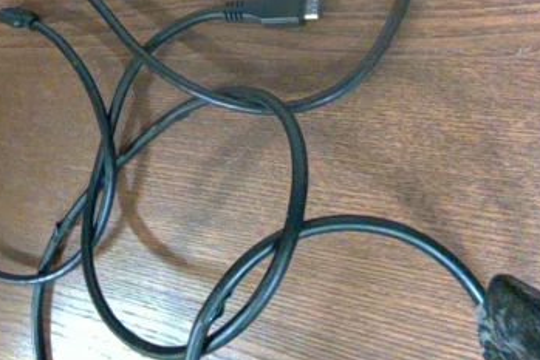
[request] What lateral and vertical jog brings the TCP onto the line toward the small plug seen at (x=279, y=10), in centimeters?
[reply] right by 1.9 / up by 2.7
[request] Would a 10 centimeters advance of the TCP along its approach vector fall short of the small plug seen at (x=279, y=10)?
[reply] Yep
